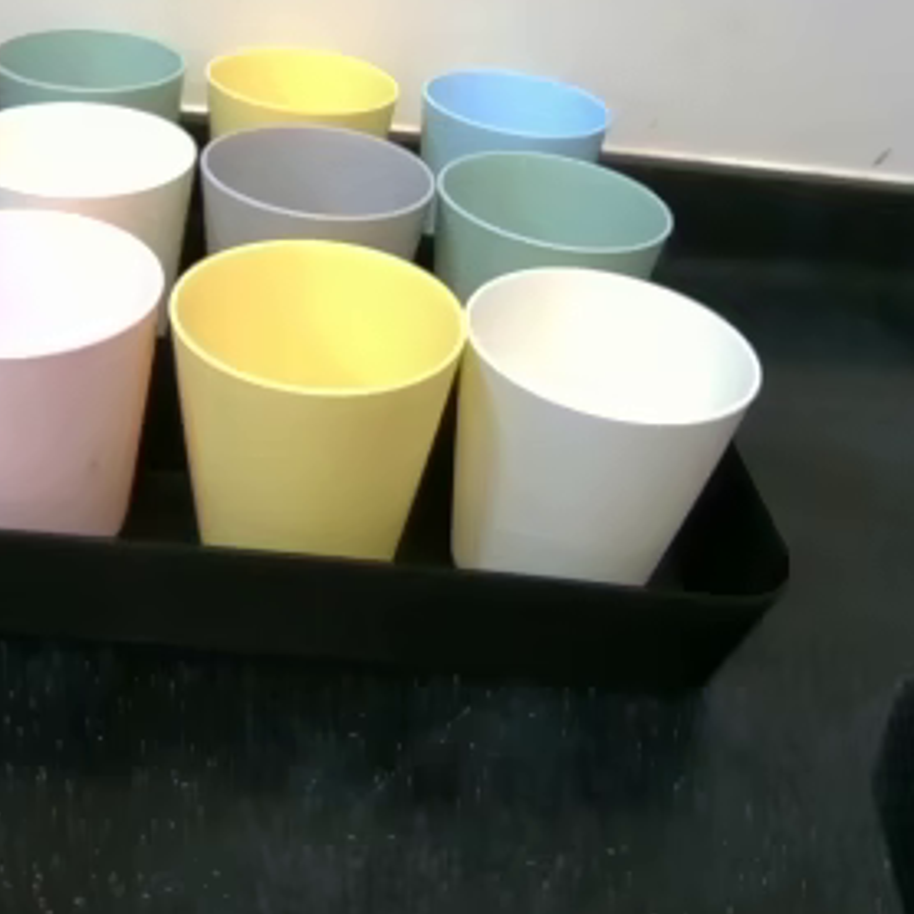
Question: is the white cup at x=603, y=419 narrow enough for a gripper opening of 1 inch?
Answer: no

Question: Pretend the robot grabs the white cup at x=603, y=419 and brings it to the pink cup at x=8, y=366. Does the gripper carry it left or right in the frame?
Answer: left

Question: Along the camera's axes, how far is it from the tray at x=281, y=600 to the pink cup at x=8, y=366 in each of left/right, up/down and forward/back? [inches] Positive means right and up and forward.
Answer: (-2.4, 2.3, -1.1)

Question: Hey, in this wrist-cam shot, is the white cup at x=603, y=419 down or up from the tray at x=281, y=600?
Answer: up

